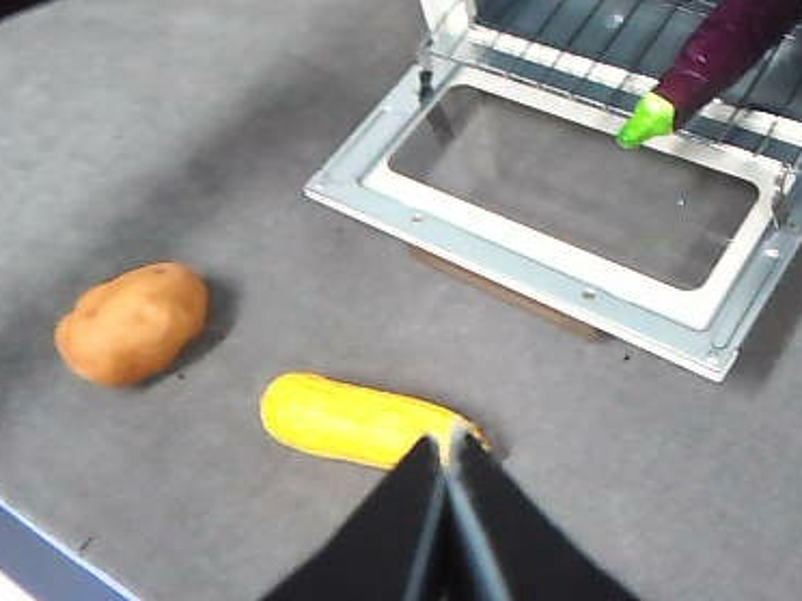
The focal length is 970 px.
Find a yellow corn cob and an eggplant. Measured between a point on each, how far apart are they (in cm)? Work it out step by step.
Yellow corn cob: at (356, 414), depth ≈ 53.3 cm
Eggplant: at (725, 42), depth ≈ 53.3 cm
Difference in the image plane ≈ 28.7 cm
Depth difference = 53.3 - 53.3 = 0.0 cm
Total distance = √(difference in the image plane² + depth difference²) = √(28.7² + 0.0²) = 28.7 cm
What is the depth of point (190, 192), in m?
0.705
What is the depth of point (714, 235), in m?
0.600
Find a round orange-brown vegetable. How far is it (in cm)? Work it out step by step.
Location: (132, 324)
Edges: (65, 361), (209, 289)
Size in pixels = √((209 - 65)² + (361 - 289)²) = 161 px
True size ≈ 9.5 cm
Distance from the camera = focal length · true size / size in pixels = 970 · 9.5 / 161 = 57.2 cm
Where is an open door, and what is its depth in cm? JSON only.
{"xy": [574, 197], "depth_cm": 64.0}
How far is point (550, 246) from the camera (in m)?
0.572
